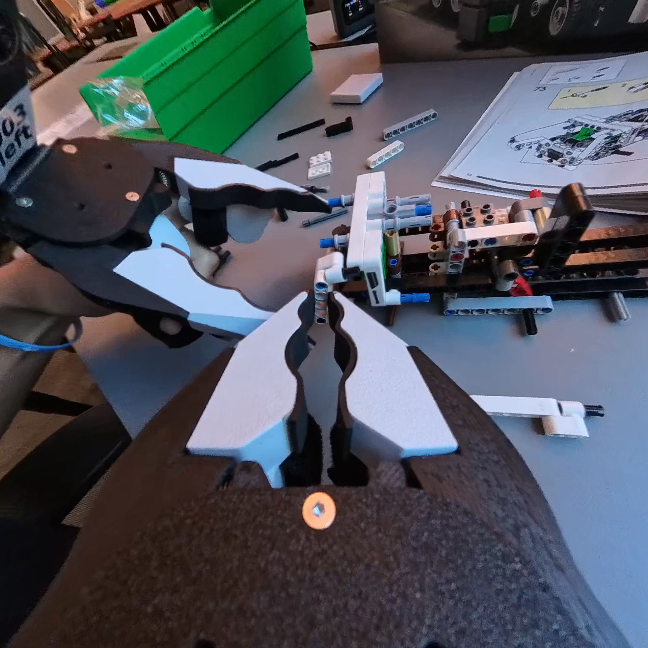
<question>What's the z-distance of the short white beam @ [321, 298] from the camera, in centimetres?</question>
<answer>About 14.1 centimetres.</answer>
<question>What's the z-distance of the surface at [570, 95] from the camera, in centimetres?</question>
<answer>About 23.0 centimetres.</answer>
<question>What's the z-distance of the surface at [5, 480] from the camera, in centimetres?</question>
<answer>About 26.6 centimetres.</answer>
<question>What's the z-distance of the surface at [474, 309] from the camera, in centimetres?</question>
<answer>About 15.9 centimetres.</answer>
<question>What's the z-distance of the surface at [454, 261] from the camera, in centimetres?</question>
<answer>About 14.0 centimetres.</answer>
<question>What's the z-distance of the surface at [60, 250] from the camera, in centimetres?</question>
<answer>About 12.3 centimetres.</answer>
